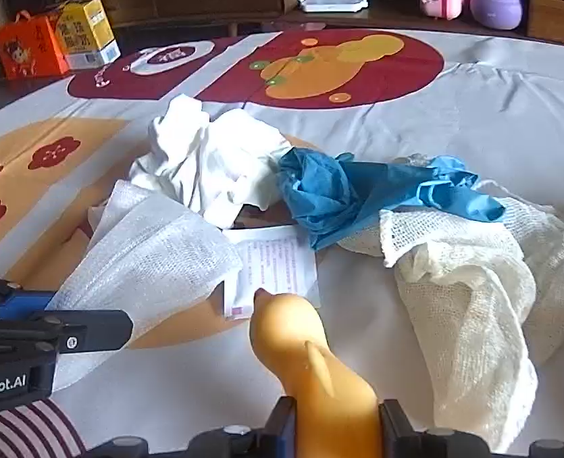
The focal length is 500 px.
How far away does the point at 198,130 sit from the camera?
0.315m

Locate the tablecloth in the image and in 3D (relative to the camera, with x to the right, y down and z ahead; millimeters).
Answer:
[554, 129], at (219, -88, 365)

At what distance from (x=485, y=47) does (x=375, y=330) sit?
1.333 feet

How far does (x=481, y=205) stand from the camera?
21.3cm

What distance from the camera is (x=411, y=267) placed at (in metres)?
0.233

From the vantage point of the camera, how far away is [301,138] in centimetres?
39.3

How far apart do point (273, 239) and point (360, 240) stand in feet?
0.179

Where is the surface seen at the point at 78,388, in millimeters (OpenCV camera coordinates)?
(-108, 79, 239)

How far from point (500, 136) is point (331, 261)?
192mm

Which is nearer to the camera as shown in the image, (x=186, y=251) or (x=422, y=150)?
(x=186, y=251)

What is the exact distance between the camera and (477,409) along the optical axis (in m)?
0.169

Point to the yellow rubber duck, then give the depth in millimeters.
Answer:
(324, 392), 130 millimeters

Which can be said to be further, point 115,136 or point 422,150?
point 115,136

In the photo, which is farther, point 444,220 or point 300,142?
point 300,142

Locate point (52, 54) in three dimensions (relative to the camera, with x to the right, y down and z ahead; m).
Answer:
(-1.115, -0.859, 2.152)

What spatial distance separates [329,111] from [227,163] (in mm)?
153

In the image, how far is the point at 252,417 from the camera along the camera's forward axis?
214mm

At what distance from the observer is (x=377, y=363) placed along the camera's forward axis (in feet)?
0.735

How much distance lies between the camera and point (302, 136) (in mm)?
395
